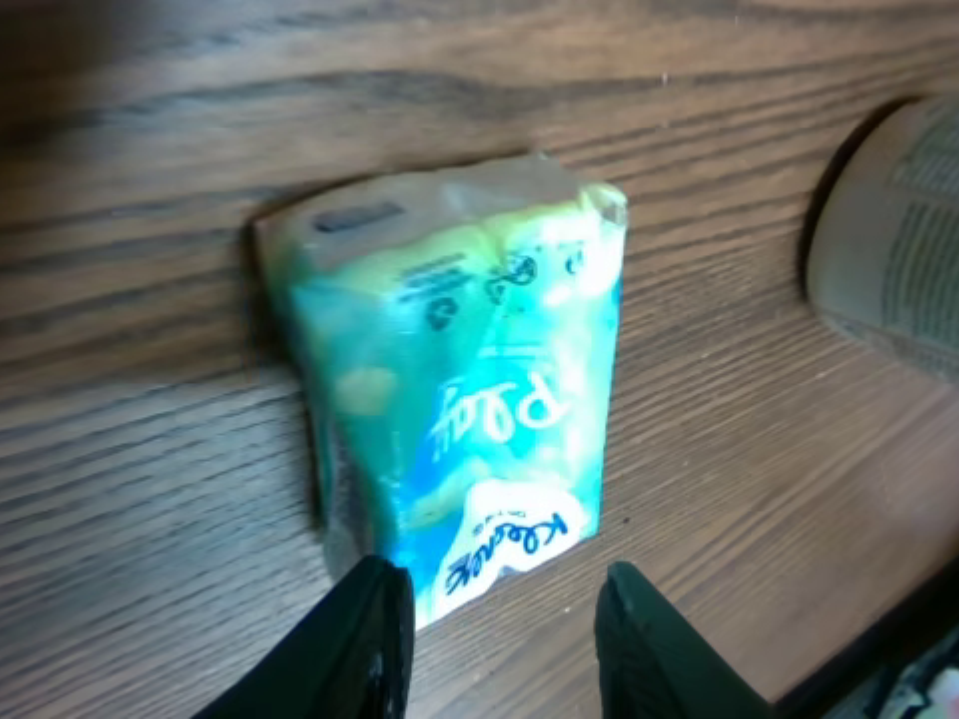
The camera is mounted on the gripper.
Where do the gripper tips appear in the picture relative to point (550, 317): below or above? below
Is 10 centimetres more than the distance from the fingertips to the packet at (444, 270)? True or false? true
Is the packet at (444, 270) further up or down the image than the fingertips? up
